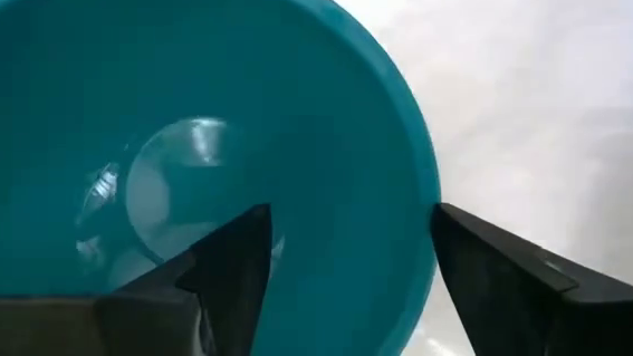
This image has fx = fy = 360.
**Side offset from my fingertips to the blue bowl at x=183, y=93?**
6.3 cm to the left

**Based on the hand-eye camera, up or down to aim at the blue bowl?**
up

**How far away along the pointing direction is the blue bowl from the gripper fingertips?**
4.5 cm

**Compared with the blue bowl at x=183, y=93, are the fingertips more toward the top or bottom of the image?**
bottom

